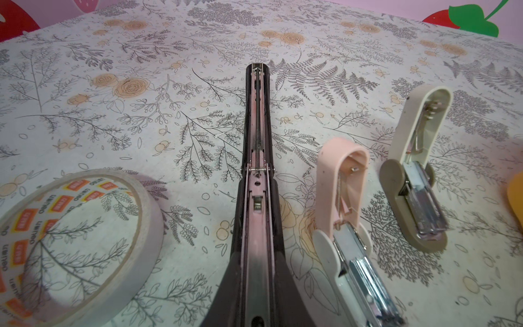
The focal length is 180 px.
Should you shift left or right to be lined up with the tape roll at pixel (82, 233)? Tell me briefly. Left!
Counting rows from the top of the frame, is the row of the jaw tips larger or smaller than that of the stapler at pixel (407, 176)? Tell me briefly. The row number is larger for the jaw tips.
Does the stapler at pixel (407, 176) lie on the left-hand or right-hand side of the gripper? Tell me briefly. I'm going with right.
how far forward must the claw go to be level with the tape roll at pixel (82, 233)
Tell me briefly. 3.4 cm in the pointing direction.
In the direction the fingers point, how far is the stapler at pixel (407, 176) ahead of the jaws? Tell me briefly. 5.9 cm or so.
